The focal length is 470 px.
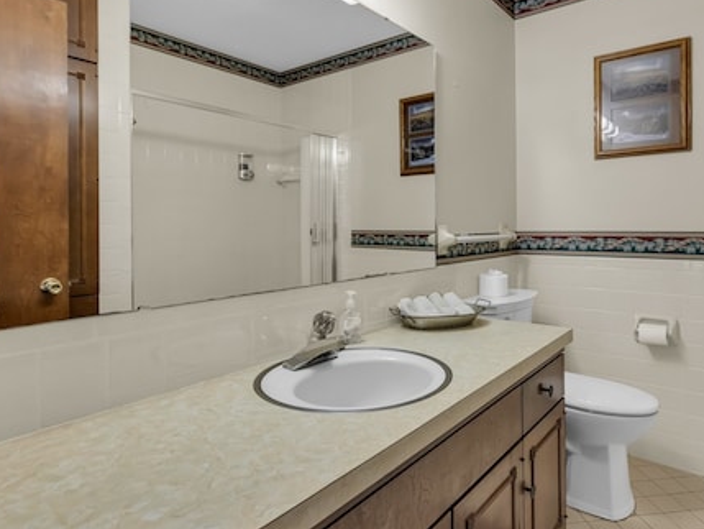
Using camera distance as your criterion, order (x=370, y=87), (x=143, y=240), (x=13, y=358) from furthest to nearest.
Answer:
(x=370, y=87)
(x=143, y=240)
(x=13, y=358)

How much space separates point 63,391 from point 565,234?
2.23 metres

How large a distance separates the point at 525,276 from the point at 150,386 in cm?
203

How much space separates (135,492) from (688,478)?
2367 mm

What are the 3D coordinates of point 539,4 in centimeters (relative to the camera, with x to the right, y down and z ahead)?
(101, -140, 241)

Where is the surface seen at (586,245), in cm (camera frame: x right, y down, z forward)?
(121, -10, 232)

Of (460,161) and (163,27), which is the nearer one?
(163,27)

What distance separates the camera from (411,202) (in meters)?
1.80

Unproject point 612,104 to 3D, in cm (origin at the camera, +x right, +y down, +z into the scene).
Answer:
(128, -78, 218)

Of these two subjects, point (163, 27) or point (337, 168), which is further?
point (337, 168)

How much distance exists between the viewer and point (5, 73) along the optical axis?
2.76 feet

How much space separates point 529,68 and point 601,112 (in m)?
0.49

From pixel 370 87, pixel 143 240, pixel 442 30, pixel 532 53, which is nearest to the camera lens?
pixel 143 240

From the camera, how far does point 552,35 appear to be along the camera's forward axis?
7.80 ft

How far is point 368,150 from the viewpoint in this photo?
1633mm

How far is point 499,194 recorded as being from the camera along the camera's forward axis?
239 centimetres

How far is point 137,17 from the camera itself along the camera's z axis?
102cm

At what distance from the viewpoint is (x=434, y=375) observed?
116 centimetres

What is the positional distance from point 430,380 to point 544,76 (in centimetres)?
199

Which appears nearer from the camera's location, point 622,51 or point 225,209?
point 225,209

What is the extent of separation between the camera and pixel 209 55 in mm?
1154

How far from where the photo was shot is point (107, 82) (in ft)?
3.20

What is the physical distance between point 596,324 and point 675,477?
753 mm
